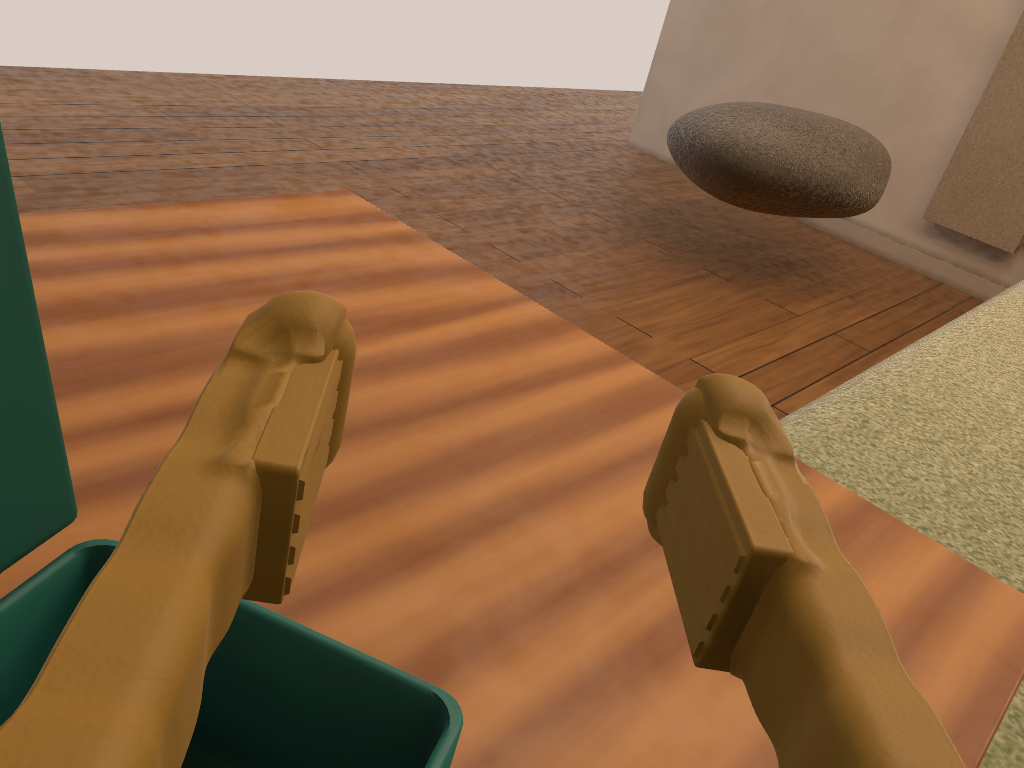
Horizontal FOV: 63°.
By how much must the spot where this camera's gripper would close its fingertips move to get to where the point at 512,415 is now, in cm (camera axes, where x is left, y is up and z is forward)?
(-0.1, -1.2, 34.8)

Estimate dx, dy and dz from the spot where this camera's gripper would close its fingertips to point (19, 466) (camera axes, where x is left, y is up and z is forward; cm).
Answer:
(12.5, -1.5, 7.9)

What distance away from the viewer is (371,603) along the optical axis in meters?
0.34

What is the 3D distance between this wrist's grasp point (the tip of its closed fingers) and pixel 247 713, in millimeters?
164

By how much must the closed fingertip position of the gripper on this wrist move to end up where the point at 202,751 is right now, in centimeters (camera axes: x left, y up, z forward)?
(9.5, -10.7, 12.3)

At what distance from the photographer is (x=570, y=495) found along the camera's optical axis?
0.43 metres

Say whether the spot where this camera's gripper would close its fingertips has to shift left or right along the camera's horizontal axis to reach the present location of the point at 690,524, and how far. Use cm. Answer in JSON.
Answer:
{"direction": "right", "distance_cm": 2.7}

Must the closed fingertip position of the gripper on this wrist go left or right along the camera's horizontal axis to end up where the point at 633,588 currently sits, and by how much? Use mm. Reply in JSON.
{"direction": "right", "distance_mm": 55}

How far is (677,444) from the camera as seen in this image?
0.13 m

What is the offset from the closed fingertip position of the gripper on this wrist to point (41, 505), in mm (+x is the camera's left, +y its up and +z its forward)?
(125, -27, 89)

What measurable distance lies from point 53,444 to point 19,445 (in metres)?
0.01

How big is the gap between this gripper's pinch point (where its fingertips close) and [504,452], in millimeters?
315

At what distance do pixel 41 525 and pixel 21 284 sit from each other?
0.07 meters

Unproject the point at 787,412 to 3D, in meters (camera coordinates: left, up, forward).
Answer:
(-0.761, -0.079, 2.326)

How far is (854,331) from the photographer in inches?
118.70

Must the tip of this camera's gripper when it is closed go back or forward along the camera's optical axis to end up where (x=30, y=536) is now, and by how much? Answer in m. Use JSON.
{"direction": "forward", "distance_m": 0.088}

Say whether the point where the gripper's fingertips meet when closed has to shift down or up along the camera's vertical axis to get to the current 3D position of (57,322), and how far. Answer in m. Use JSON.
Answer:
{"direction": "up", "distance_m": 0.039}

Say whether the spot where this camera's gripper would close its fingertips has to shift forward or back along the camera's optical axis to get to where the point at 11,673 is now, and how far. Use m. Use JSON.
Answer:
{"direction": "forward", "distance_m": 0.087}

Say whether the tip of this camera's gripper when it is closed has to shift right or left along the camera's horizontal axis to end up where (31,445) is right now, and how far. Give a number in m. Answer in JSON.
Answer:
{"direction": "left", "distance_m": 0.123}
